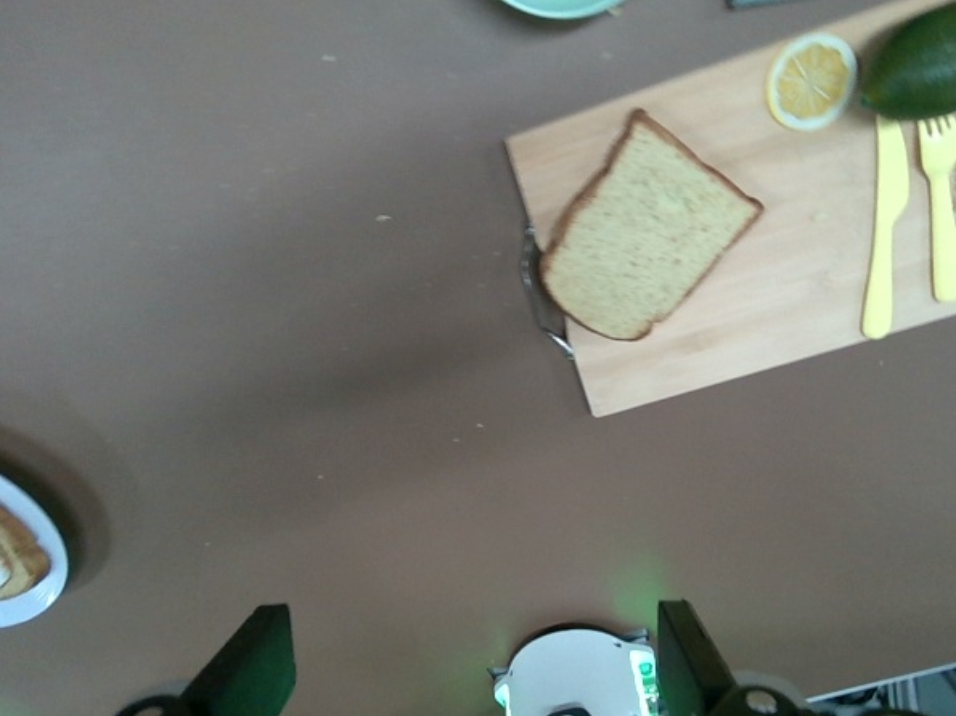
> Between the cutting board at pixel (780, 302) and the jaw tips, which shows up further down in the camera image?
In the camera image, the jaw tips appear further down.
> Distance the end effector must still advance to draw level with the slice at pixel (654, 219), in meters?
About 0.291 m.
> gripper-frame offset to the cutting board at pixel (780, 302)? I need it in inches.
Move 8.7 in right, 3.4 in up and 13.2 in forward.
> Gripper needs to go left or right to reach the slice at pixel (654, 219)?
The answer is right.
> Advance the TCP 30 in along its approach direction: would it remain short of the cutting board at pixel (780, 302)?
no
